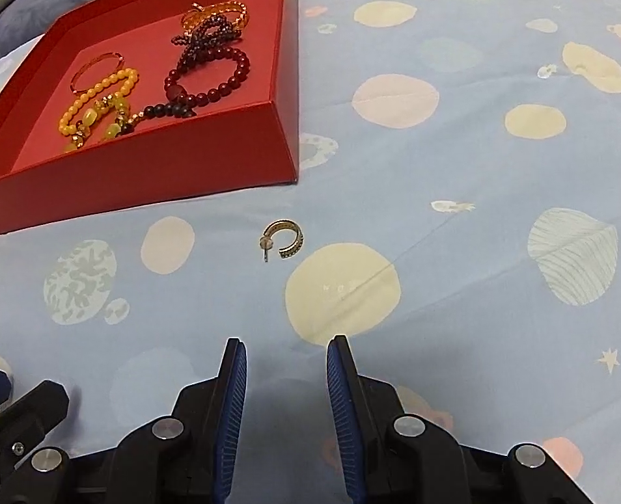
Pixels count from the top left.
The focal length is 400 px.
Find the depth of the spot at (71, 201). In inches, please.
Answer: 7.7
How far is the spot at (279, 430) from me, looking through this camera (inches)?
Answer: 5.3
depth of the spot at (237, 388)
In inches, please.
Answer: 4.1
Verify: the spot at (400, 441) has smaller depth from the camera than the spot at (338, 472).
Answer: Yep.
Estimate the distance that separates the spot at (338, 472) and the spot at (279, 430). In inches, please.
Answer: 1.0
If you measured straight from the spot at (118, 326) to the spot at (400, 441) with a ruler, what would you get (inches)?
Answer: 5.7
